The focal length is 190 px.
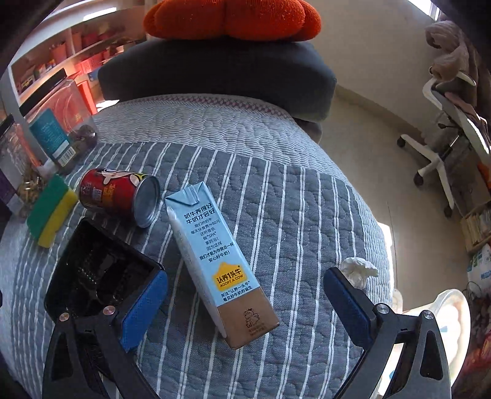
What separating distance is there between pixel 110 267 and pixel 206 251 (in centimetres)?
11.4

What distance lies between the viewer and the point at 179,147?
212 millimetres

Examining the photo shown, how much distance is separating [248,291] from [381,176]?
0.818 metres

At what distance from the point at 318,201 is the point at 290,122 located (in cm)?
15.7

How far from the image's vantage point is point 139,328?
0.222 feet

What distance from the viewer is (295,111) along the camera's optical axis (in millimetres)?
300

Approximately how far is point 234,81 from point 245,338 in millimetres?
350

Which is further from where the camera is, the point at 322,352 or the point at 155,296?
the point at 322,352

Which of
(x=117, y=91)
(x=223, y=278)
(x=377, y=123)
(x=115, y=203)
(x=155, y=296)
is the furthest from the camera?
(x=377, y=123)

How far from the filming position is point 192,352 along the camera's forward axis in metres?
0.122

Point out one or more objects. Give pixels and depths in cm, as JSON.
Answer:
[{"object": "carton", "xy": [215, 254], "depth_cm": 11.6}, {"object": "tray", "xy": [101, 270], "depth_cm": 14.2}]

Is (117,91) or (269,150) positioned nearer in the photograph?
(269,150)

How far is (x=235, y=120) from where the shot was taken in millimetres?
249

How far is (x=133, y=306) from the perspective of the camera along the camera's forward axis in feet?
0.223

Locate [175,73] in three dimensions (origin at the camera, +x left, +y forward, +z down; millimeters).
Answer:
(131, 261, -263)

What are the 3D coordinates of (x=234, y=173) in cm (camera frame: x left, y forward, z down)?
(1.3, 20.2, -4.6)

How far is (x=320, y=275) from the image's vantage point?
0.162m

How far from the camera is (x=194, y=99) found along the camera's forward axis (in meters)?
0.276
